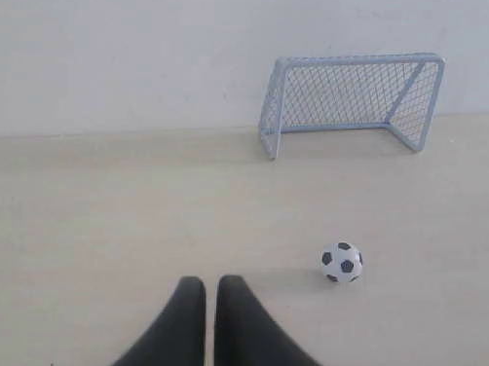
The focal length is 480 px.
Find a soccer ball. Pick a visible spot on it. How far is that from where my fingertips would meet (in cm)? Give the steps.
Where the fingertips would meet: pixel (219, 333), depth: about 12.0 cm
Soccer ball: pixel (342, 262), depth: about 38.5 cm
Forward = object depth - fingertip depth = 38.5 - 12.0 = 26.5 cm
Right of the fingertips: about 10.3 cm
Down from the fingertips: about 1.3 cm
Total distance = sqrt(forward^2 + right^2 + down^2) = sqrt(26.5^2 + 10.3^2 + 1.3^2) = 28.5 cm
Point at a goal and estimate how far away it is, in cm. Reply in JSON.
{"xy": [352, 100], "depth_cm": 68.8}
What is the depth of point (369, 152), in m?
0.637
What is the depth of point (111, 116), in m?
0.663
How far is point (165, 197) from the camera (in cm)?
53.0
